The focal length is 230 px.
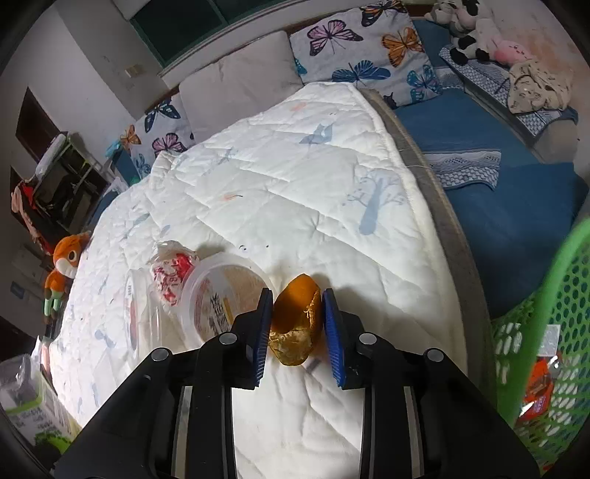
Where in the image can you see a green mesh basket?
[546,332]

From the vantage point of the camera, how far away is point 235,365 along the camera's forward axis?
0.071 m

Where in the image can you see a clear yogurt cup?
(218, 295)

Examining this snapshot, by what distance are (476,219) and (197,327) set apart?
1.796 feet

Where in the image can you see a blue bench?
(501,186)

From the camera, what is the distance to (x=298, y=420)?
10.0 cm

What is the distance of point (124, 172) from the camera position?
126.1 centimetres

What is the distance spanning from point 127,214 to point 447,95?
120.5 cm

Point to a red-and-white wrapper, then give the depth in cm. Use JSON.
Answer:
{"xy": [172, 276], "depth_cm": 15.1}

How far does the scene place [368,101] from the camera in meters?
0.255

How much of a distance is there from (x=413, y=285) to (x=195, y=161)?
37.0cm

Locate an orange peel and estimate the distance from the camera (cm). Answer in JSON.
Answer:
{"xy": [295, 324], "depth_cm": 11.0}

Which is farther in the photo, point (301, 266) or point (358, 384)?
point (301, 266)

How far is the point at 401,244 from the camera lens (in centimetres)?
13.7

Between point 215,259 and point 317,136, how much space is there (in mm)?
189

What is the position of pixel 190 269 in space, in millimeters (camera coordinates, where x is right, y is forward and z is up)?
(-82, 161, -24)

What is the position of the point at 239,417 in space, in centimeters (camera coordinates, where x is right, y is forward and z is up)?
(-3.8, 11.1, -11.8)

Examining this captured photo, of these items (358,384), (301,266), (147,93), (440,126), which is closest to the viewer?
(358,384)

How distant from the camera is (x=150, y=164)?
1.029 metres

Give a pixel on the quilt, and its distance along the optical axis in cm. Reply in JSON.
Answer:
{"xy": [295, 184], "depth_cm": 20.9}

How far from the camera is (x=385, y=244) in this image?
0.463 ft

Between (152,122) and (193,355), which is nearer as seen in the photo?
(193,355)

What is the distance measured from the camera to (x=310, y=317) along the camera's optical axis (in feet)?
0.364
